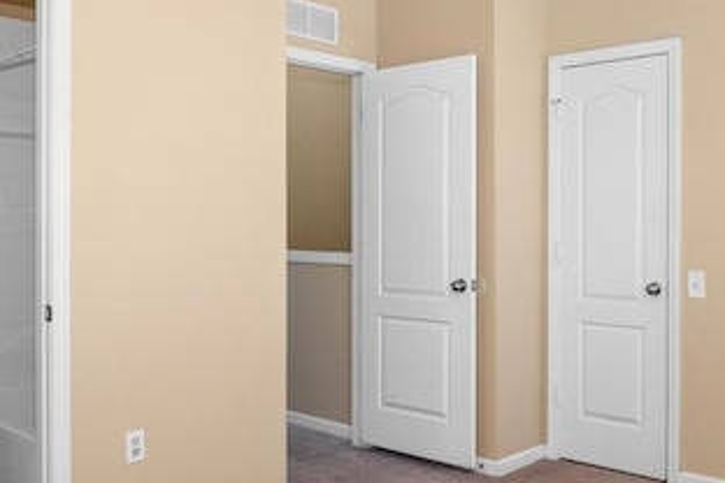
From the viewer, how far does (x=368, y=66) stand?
15.1 feet

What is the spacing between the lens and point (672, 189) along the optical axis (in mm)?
3896

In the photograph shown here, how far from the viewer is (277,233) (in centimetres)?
375

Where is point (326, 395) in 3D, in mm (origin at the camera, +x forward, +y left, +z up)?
(5142, 192, -894)

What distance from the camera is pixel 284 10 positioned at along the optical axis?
148 inches

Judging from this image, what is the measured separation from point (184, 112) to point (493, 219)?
156 cm

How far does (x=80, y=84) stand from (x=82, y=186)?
0.35m

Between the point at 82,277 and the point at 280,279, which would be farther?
the point at 280,279

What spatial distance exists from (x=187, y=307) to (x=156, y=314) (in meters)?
0.13

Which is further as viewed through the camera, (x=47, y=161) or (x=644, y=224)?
(x=644, y=224)

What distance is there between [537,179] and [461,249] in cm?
59

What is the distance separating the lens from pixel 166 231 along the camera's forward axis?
337 centimetres

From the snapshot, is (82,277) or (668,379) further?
(668,379)

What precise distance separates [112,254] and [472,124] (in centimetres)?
179

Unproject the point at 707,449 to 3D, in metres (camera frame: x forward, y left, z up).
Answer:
(3.81, -1.57, -0.95)

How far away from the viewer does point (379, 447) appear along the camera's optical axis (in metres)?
4.69

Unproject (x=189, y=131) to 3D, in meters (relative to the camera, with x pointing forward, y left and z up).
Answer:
(3.43, 0.65, 0.43)

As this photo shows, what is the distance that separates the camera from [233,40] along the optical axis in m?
3.56

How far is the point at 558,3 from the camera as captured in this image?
14.2 feet

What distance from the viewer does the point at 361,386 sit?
15.6 ft

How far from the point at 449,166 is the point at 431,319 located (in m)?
0.78
